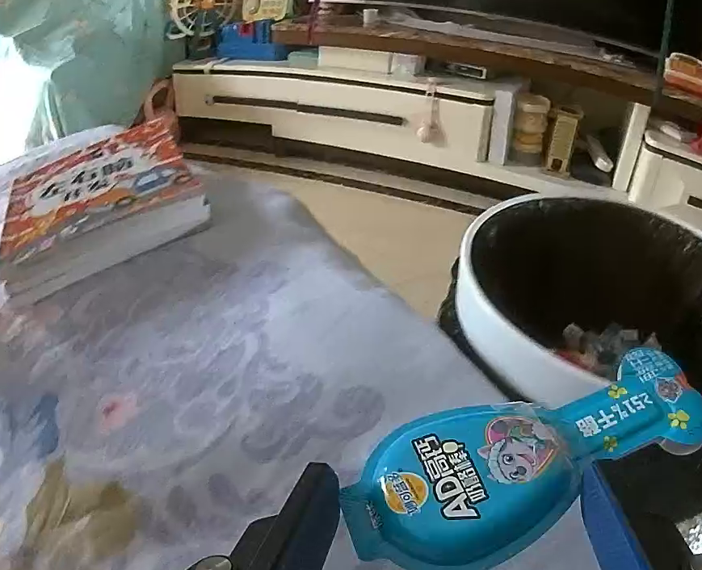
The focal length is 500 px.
Q1. Find the distance between the blue spoon-shaped plastic snack pack @ (496, 468) and the camera. Report lengths in cm.
A1. 9.8

Q2. Identify whichever of the spot at (199, 483) and the spot at (405, 560) lies farther from the camera.
A2. spot at (199, 483)

Q3. camera distance: the spot at (148, 209) less than the spot at (577, 48)?
A3. yes

Q4. how far between the blue spoon-shaped plastic snack pack @ (496, 468) and the spot at (148, 209)
Report lengths in cm.
A4. 27.2

Q5. depth of the spot at (199, 218)
Report lengths in cm.
A5. 32.0

